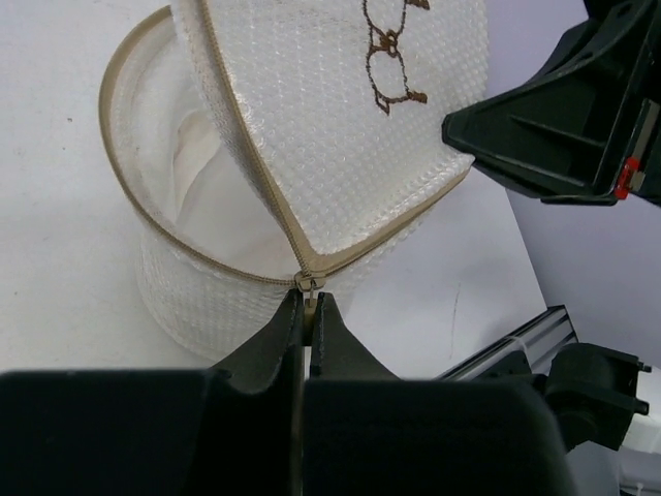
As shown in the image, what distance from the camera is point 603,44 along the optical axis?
0.195 m

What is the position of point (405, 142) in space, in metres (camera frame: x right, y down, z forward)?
(0.032, -0.046, 0.170)

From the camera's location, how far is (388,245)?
0.549 ft

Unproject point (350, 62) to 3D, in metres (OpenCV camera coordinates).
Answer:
(0.008, -0.069, 0.148)

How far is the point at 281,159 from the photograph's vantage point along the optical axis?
129 millimetres

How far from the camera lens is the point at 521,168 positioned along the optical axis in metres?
0.200

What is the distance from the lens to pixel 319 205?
0.141m

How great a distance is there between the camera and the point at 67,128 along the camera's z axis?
0.274 m

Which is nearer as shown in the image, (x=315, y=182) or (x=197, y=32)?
(x=197, y=32)

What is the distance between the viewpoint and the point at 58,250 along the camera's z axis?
251 millimetres

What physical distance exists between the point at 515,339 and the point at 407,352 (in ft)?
0.712

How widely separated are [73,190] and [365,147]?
0.215 metres

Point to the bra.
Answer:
(201, 155)

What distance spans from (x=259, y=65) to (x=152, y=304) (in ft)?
0.653

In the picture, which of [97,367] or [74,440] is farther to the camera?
[97,367]

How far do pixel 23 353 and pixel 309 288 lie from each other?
196 millimetres

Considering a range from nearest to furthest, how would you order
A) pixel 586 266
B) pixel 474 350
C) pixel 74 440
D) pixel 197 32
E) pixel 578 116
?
pixel 74 440 → pixel 197 32 → pixel 578 116 → pixel 474 350 → pixel 586 266

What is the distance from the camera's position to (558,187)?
0.665 feet
